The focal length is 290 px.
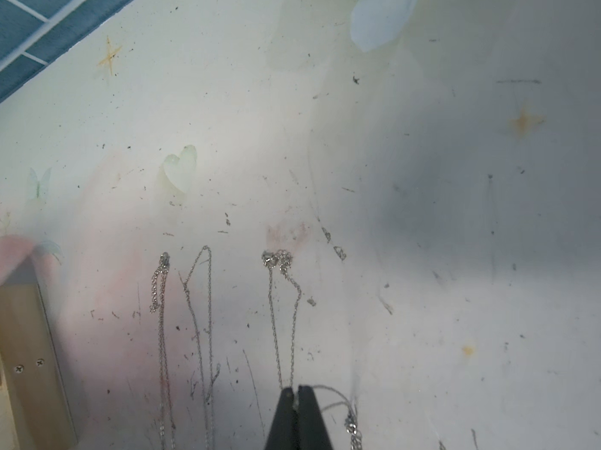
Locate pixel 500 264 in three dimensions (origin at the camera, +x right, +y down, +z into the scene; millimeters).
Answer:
(94, 17, 139)

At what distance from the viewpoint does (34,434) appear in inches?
8.92

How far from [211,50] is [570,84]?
8.38 inches

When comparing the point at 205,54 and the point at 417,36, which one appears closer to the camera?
the point at 417,36

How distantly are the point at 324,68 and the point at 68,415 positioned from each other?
34.7cm

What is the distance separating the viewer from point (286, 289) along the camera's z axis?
0.18 meters

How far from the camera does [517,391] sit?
133mm

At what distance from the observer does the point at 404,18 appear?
0.17 m

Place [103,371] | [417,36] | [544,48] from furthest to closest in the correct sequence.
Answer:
[103,371]
[417,36]
[544,48]

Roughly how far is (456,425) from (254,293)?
0.415 feet

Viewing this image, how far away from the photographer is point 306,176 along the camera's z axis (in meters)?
0.18

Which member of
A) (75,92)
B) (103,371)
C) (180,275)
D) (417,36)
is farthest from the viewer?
(75,92)

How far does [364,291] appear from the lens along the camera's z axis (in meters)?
0.16

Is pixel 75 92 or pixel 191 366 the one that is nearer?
pixel 191 366

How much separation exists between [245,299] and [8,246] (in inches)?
12.43

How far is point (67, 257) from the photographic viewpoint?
0.879ft

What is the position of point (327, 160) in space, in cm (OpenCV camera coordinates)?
(1.6, -3.6, 17.6)

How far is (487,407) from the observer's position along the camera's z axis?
0.14 m

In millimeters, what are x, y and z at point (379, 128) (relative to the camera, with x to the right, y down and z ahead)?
(44, -50, 166)

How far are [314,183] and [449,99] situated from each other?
81mm

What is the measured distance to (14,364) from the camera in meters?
0.24

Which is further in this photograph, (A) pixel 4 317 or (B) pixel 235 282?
(A) pixel 4 317

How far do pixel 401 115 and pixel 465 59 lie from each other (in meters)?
0.04
